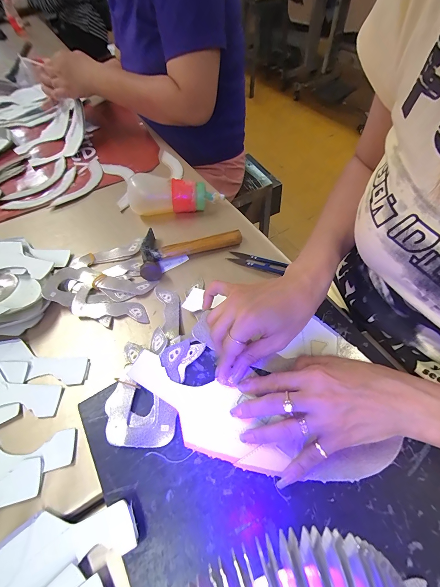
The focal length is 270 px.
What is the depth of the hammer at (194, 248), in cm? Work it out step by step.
Edge pixels: (143, 239), (241, 242)
Actual span across the line of sight ≈ 15.5 cm
Span in pixels = √((241 − 143)² + (242 − 239)²) = 98 px
Distance = focal length × actual span / span in pixels = 270 × 15.5 / 98 = 42.7 cm
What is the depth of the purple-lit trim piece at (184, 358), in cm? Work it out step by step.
Edge pixels: (195, 340), (170, 379)
Actual span across the line of sight ≈ 5.2 cm
Span in pixels = √((195 − 170)² + (379 − 340)²) = 46 px
Distance = focal length × actual span / span in pixels = 270 × 5.2 / 46 = 30.5 cm
